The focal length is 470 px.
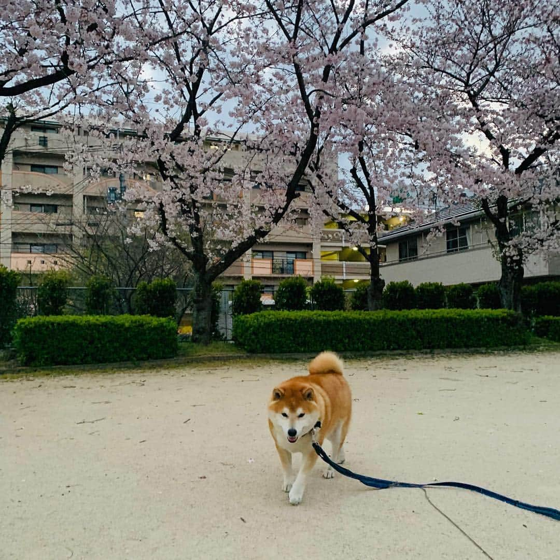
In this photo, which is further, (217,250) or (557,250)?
(217,250)

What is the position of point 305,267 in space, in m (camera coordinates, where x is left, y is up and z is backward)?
(-1.86, 0.88, -34.12)

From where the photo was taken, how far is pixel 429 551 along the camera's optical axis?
2266mm

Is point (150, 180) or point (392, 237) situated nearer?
point (150, 180)

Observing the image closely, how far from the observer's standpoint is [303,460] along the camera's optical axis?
115 inches

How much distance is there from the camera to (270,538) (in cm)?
241

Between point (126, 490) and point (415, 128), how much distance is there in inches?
412

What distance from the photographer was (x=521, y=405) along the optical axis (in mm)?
5652

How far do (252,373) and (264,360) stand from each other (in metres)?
1.43

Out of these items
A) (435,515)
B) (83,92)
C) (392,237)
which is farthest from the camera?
(392,237)

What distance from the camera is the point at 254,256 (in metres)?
33.2

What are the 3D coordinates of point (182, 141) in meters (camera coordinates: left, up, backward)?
(2.55, 3.64, -12.35)

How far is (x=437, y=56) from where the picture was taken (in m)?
13.1

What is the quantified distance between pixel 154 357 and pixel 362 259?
29.2m

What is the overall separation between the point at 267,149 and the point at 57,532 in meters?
11.4

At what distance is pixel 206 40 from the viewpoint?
8.97 meters

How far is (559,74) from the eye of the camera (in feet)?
40.2

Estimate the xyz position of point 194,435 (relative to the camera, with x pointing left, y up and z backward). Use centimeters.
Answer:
(81, -147, -445)

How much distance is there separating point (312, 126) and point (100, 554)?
938 centimetres

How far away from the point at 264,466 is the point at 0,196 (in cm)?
1232

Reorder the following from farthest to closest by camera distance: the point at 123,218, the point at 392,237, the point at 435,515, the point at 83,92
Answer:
the point at 392,237, the point at 123,218, the point at 83,92, the point at 435,515

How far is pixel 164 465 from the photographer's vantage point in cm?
360
